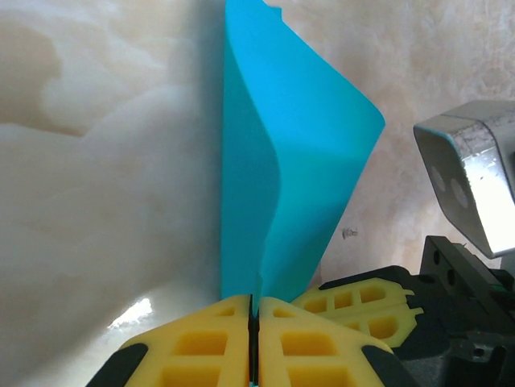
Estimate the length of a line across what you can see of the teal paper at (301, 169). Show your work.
Physical span ≈ 10.6 cm
Endpoints: (299, 294), (305, 44)
Span in pixels = sqrt((305 - 299)^2 + (294 - 44)^2) = 250 px
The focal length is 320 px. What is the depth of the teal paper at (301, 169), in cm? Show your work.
Distance from the camera = focal length * physical span / span in pixels = 320 * 10.6 / 250 = 13.6 cm
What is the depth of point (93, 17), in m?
0.083
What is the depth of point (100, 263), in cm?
9.2
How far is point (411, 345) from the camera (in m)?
0.097
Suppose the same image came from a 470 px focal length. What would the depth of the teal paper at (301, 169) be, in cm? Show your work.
Distance from the camera = focal length * physical span / span in pixels = 470 * 10.6 / 250 = 19.9 cm
